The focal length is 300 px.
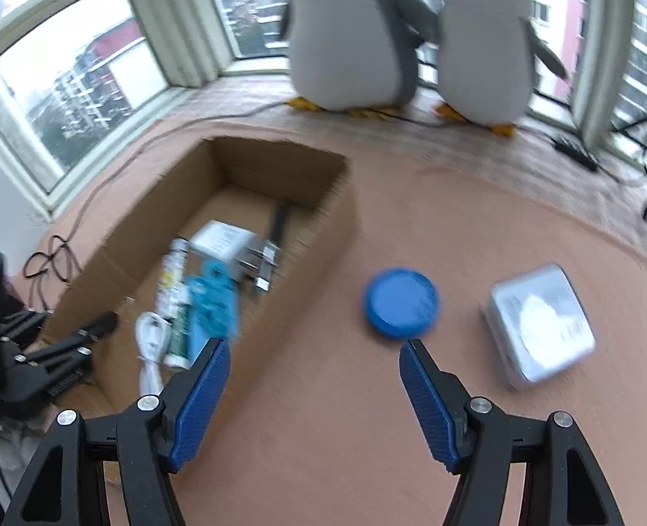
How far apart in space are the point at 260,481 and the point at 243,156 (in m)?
0.26

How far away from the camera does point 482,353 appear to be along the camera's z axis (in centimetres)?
17.5

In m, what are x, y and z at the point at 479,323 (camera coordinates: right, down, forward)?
(0.108, 0.041, 0.187)

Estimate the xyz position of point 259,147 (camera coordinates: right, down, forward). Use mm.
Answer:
(-54, -99, 242)

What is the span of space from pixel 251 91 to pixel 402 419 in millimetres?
530

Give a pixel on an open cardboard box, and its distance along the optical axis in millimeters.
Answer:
(312, 237), 170 millimeters

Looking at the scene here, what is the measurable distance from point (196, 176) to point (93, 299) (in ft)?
0.51

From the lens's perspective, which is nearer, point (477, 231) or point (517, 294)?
point (517, 294)

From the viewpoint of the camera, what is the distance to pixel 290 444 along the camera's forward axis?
6.53 inches

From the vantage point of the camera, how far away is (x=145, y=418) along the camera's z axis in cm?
6.2

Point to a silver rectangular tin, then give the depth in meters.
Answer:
[540,323], 0.153 meters

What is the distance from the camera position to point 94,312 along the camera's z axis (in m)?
0.22

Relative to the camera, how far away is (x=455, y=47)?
239 mm

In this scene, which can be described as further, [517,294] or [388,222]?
[388,222]

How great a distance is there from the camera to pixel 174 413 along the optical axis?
0.07 meters

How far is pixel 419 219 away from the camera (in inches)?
9.58

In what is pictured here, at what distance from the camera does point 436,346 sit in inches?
7.27

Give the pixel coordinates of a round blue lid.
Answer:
(401, 296)

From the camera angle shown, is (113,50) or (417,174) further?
(113,50)
